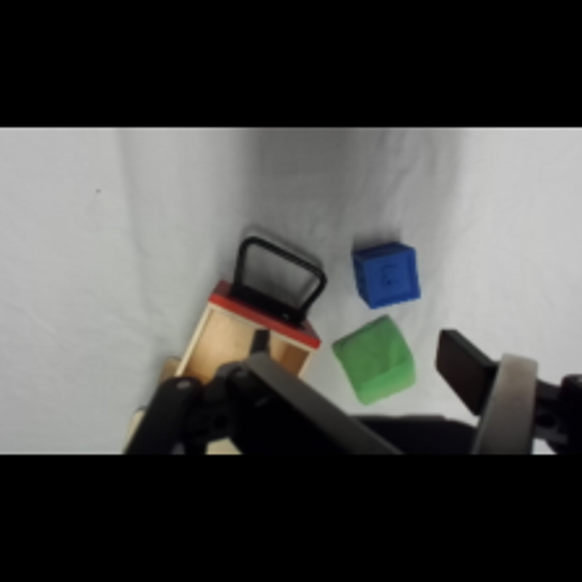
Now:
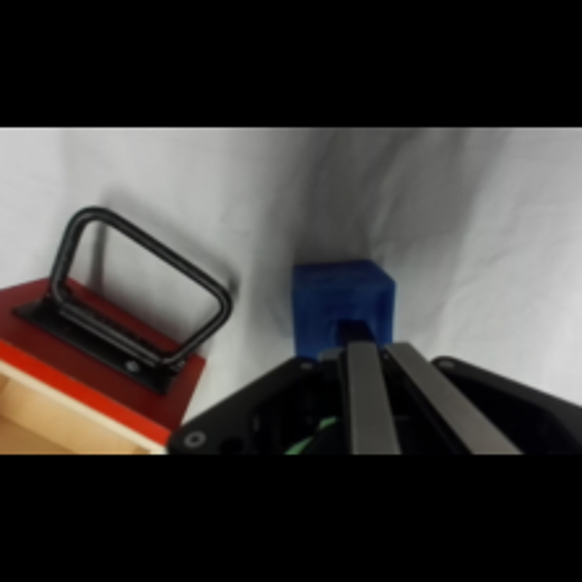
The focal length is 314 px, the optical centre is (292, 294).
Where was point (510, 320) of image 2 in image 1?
[483, 264]
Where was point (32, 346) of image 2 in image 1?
[246, 308]
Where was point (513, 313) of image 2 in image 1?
[483, 259]
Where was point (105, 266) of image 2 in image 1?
[245, 270]
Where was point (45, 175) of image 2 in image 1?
[212, 225]
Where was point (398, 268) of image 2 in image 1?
[412, 244]
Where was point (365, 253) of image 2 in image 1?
[391, 238]
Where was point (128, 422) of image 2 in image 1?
[296, 338]
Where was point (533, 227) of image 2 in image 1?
[484, 208]
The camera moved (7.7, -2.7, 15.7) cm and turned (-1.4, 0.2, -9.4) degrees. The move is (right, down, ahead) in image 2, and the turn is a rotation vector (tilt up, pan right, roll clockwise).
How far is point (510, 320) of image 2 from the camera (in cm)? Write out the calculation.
Match in image 1: (483, 264)
Lens distortion: small
Without the rotation = (483, 264) rotated by (1.4, -0.2, 9.4) degrees = (485, 288)
Parallax in y = 288 - 320 = -32 px
Pixels from centre = 288 - 294 = -6 px
Depth = (focal length * move down - pixels from centre * move ahead) / parallax = (314 * (-2.7) - (-6) * 15.7) / (-32) = (-847.8 - (-94.2)) / (-32) = -753.6 / (-32) = 23.6 cm
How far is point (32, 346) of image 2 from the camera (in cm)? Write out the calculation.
Match in image 1: (246, 308)
Lens distortion: small
Without the rotation = (246, 308) rotated by (1.4, -0.2, 9.4) degrees = (244, 293)
Parallax in x = 244 - 32 = 212 px
Pixels from centre = 244 - 292 = -48 px
Depth = (focal length * move right - pixels from centre * move ahead) / parallax = (314 * 7.7 - (-48) * 15.7) / 212 = (2417.8 - (-753.6)) / 212 = 3171.4 / 212 = 15.0 cm
